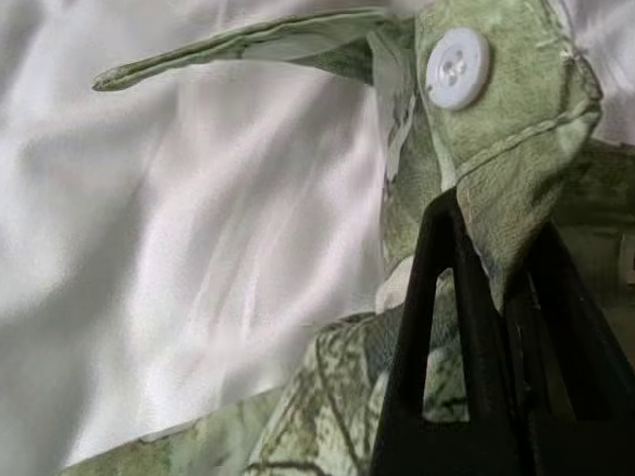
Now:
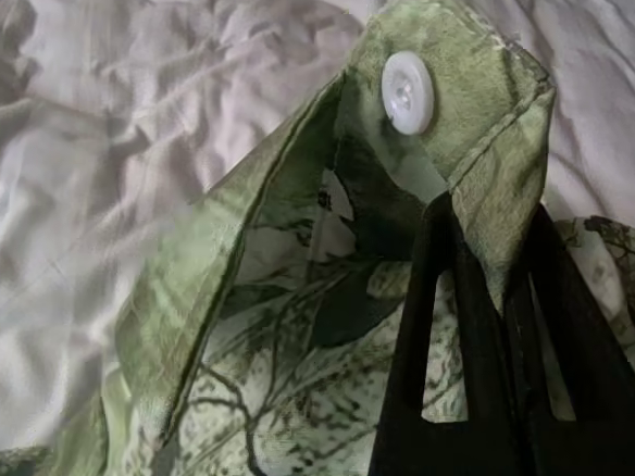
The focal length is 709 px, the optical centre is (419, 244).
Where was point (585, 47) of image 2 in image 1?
out of view
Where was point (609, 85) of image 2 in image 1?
out of view
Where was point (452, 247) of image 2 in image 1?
on the gripper
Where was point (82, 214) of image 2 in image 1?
hidden
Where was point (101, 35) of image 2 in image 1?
out of view
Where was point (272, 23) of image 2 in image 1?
out of view
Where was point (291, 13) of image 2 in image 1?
out of view
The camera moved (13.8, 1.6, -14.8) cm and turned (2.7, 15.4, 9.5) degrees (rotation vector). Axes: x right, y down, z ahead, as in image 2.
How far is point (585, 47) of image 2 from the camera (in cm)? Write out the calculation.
In image 1: out of view, so can't triangulate
Estimated depth ≈ 57.2 cm
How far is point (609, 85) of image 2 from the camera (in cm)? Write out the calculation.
In image 1: out of view, so can't triangulate
Estimated depth ≈ 55.1 cm
